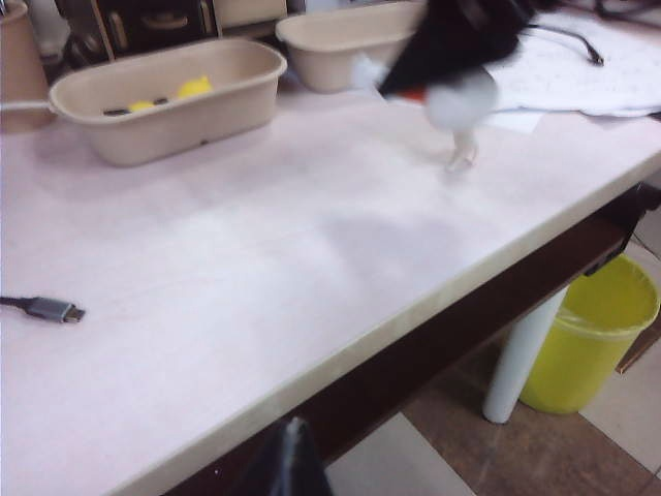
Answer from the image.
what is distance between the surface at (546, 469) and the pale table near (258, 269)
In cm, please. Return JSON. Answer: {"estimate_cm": 88.4}
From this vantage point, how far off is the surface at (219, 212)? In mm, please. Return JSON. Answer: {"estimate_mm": 328}
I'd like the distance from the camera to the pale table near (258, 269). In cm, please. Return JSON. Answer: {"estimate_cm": 28.5}
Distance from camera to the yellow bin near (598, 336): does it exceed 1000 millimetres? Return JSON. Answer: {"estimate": false}
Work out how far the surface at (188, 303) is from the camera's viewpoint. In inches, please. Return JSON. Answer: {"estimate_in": 10.4}
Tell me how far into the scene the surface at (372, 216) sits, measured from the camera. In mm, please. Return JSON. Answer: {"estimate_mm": 321}
